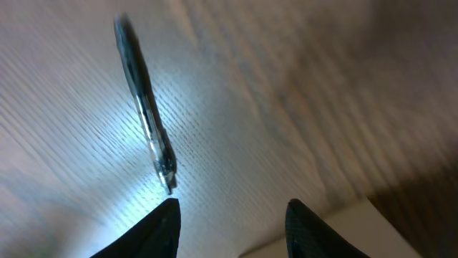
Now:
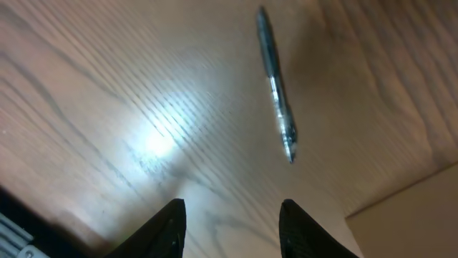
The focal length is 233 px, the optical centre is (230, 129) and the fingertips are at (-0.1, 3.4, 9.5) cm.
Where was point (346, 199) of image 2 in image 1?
[237, 237]
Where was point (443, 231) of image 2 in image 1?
out of view
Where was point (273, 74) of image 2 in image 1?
[137, 92]
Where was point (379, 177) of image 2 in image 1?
[270, 215]
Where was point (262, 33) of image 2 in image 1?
[121, 44]
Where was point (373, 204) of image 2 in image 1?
[267, 243]
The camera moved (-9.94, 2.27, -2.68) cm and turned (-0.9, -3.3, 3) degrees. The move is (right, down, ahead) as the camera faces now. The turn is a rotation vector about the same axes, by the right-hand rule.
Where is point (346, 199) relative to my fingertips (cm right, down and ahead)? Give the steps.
In image 1: (237, 237)
Lens distortion: small
Corrected for the turn = (237, 237) rotated by (0.9, 3.3, -3) degrees = (256, 232)
Shift in x = 256 − 346 = -90 px
Pixels from centre = 256 − 230 = 26 px
Depth = (focal length × move right − pixels from centre × move ahead) / shift = (233 × (-9.94) − 26 × (-2.68)) / (-90) = (-2316.02 − (-69.68)) / (-90) = -2246.34 / (-90) = 25.0 cm
Right of the camera = (x − centre x) × depth / focal length = (346 − 230) × 25.0 / 233 = 12.4 cm
Down from the camera = (y − centre y) × depth / focal length = (199 − 129) × 25.0 / 233 = 7.5 cm
From the fingertips = (right, down, depth) − fingertips = (12.4, 7.5, 25.0) − (-0.1, 3.4, 9.5) = (12.5, 4.1, 15.5) cm
If I closed now, would that point be between the fingertips? no
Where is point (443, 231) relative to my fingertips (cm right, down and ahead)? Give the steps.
In image 1: out of view, so can't triangulate
Estimated depth ≈ 18.7 cm
Right of the camera = (x − centre x) × depth / focal length = (443 − 230) × 18.7 / 233 = 17.1 cm
Down from the camera = (y − centre y) × depth / focal length = (231 − 129) × 18.7 / 233 = 8.2 cm
From the fingertips = (right, down, depth) − fingertips = (17.1, 8.2, 18.7) − (-0.1, 3.4, 9.5) = (17.2, 4.8, 9.2) cm
If I closed now, would that point be between the fingertips? no
